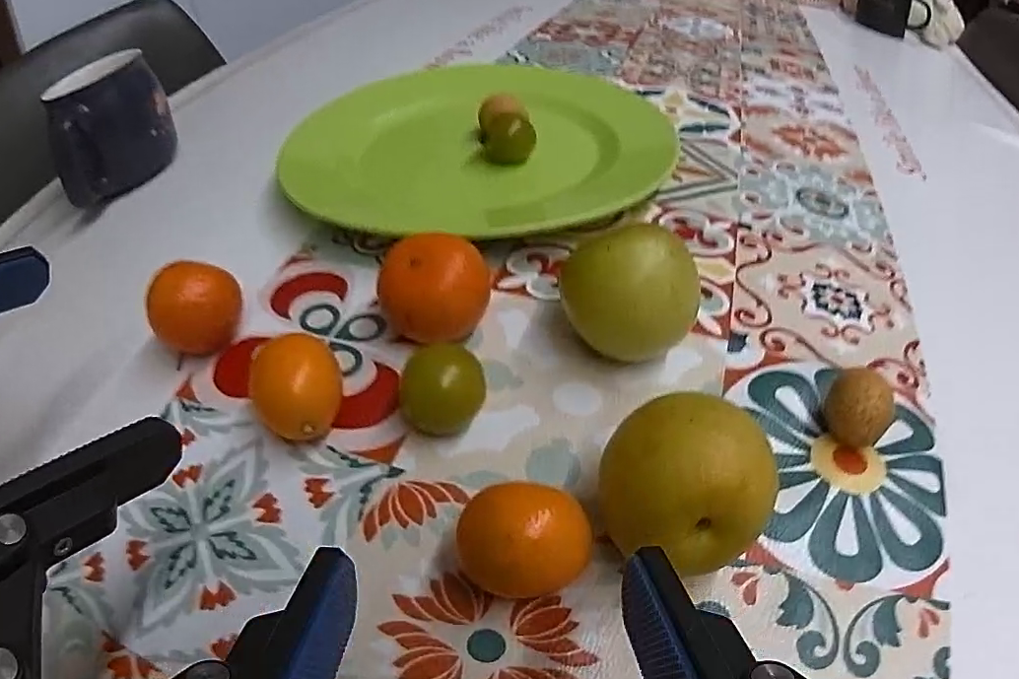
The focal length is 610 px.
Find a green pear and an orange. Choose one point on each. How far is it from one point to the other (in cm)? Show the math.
Green pear: at (631, 293), depth ≈ 18.9 cm
Orange: at (296, 386), depth ≈ 18.6 cm
Difference in the image plane ≈ 11.1 cm
Depth difference = 18.9 - 18.6 = 0.3 cm
Distance = sqrt(difference in the image plane^2 + depth difference^2) = sqrt(11.1^2 + 0.3^2) = 11.1 cm
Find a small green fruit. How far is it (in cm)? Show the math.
Pixel: (443, 389)
Edges: (442, 343), (442, 438)
Span in pixels = 438 - 343 = 95 px
Actual span ≈ 3.0 cm
Distance from the camera = focal length * actual span / span in pixels = 610 * 3.0 / 95 = 19.3 cm
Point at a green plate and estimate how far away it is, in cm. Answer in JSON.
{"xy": [382, 163], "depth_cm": 32.1}
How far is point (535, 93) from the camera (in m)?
0.362
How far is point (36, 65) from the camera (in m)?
0.392
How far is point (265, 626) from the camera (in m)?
0.090
